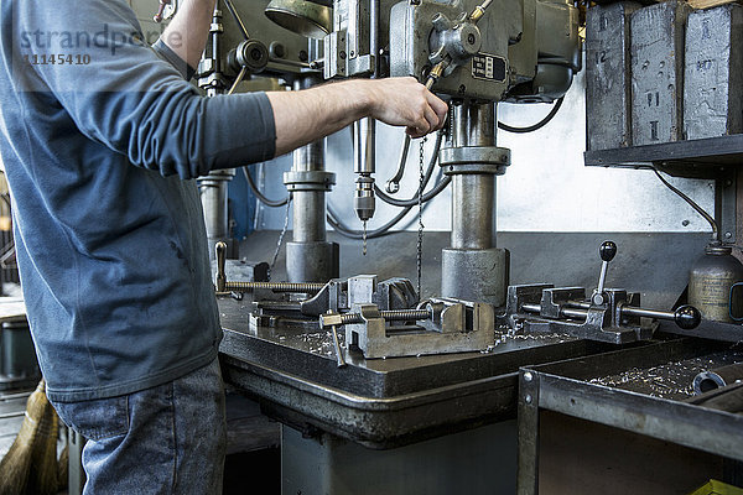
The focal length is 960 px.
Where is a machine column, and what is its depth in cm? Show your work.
Position in the image: (308, 213)
Edges: (306, 77), (311, 280)
Span in pixels = √((311 − 306)² + (280 − 77)²) = 203 px
Actual span ≈ 51.0 cm
Distance = focal length × actual span / span in pixels = 960 × 51.0 / 203 = 241.2 cm
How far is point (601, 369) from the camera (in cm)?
165.8
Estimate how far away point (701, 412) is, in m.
1.37
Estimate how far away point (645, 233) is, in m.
2.15
